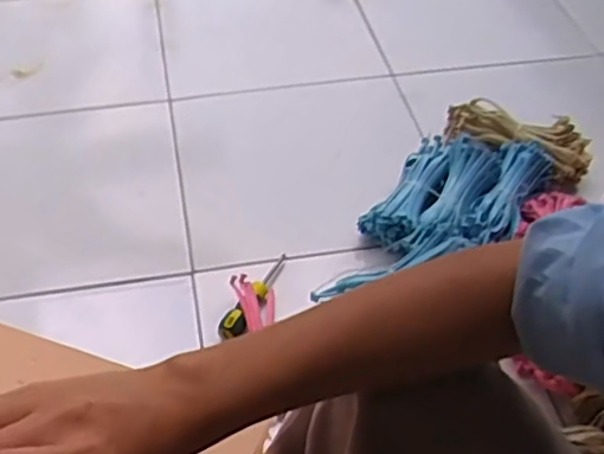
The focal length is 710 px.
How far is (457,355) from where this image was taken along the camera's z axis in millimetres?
370

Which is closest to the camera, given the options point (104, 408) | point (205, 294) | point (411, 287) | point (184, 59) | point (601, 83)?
point (104, 408)

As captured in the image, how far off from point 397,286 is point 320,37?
121.4cm

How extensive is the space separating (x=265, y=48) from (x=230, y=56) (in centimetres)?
7.6

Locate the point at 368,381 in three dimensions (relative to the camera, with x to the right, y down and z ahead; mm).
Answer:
(34, 79, 366)

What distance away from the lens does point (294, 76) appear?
5.081ft

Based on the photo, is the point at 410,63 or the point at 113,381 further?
the point at 410,63

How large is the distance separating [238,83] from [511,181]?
748mm

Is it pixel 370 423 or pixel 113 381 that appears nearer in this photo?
pixel 113 381

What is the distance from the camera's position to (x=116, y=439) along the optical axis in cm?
28.4

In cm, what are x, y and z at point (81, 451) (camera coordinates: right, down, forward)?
(-8.4, 8.5, 26.5)

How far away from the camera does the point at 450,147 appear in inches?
40.49

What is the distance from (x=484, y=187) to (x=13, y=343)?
2.162 ft

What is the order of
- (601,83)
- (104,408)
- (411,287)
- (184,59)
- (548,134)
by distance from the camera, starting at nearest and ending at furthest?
(104,408), (411,287), (548,134), (601,83), (184,59)

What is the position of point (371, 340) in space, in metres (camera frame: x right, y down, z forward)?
(0.036, 0.059, 0.367)

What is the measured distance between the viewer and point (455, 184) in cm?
97.8

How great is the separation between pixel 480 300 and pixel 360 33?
1.225 m

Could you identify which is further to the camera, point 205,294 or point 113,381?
point 205,294

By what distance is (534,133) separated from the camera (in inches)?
41.81

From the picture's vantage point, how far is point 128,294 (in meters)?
0.930

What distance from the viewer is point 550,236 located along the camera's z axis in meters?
0.349

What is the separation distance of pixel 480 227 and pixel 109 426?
72.3cm

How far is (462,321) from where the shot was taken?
14.55 inches
